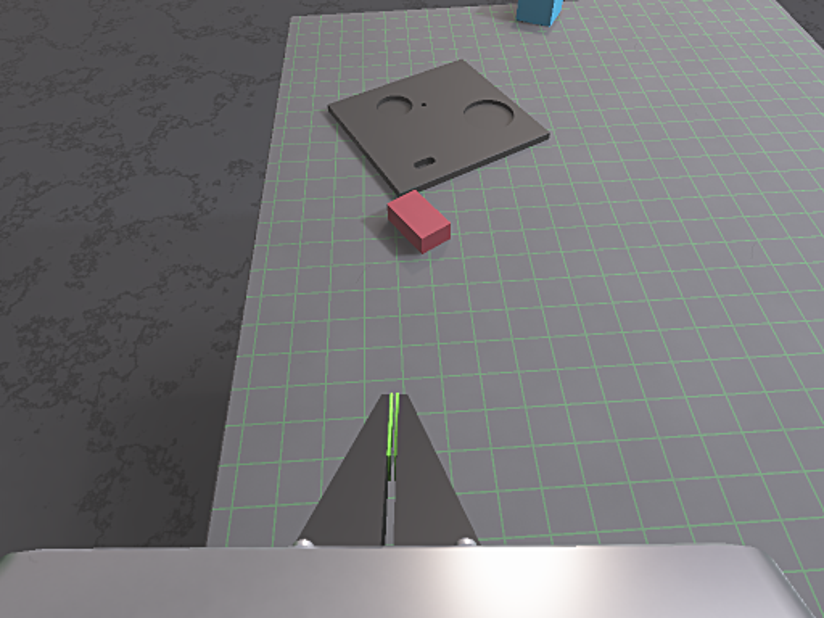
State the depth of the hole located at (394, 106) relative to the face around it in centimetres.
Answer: 0.6 centimetres.
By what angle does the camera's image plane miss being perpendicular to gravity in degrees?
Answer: 36 degrees.
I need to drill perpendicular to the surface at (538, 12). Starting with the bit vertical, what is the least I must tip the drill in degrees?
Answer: 90 degrees.
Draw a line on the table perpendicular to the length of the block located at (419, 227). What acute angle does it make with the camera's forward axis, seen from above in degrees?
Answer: 55 degrees.
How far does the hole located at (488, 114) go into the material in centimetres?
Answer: 0.5 centimetres.
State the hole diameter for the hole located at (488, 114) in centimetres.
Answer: 5.4 centimetres.
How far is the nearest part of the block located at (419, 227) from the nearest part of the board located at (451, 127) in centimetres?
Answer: 1.4 centimetres.
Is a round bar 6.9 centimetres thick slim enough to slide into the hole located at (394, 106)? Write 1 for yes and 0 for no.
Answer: 0
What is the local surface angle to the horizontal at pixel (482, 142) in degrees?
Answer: 0 degrees.
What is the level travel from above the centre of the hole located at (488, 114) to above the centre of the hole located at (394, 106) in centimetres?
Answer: 10.3 centimetres.
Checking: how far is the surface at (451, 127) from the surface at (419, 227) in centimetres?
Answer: 16.0 centimetres.
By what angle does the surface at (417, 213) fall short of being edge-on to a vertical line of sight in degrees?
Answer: 90 degrees.
